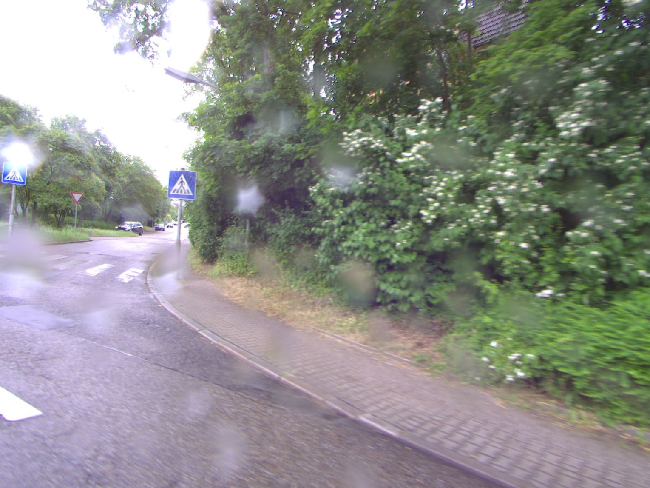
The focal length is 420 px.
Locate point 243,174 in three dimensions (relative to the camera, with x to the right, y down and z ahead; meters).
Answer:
(-2.16, -1.77, 11.12)

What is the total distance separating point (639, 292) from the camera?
492 centimetres

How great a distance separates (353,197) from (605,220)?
3.96 meters

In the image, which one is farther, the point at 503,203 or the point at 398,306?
the point at 398,306

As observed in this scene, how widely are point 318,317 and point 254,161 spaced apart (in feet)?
12.9

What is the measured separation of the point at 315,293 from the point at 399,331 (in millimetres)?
2831

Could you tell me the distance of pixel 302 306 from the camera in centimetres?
870

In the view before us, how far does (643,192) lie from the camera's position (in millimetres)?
4852

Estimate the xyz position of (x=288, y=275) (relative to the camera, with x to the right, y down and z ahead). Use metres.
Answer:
(-0.93, 0.78, 10.52)

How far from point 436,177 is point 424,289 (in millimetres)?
1826

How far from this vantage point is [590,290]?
16.7ft

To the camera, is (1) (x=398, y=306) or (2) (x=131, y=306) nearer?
(1) (x=398, y=306)

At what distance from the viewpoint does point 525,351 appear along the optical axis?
483 centimetres

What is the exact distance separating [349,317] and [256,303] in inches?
91.2

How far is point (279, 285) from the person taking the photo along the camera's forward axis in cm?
1059

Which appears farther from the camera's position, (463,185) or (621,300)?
(463,185)

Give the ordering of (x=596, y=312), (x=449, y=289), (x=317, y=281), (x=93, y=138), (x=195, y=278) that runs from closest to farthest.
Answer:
(x=596, y=312), (x=449, y=289), (x=317, y=281), (x=195, y=278), (x=93, y=138)

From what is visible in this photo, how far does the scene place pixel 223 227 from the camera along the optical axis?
14.9 m

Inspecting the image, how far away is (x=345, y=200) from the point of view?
25.5 ft

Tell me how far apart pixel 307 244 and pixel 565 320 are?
638 centimetres

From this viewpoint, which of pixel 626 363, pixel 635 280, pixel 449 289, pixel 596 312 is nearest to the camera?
pixel 626 363

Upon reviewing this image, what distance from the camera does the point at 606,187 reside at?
5.90m

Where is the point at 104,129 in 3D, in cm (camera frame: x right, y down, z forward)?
(-2729, -1355, 5116)
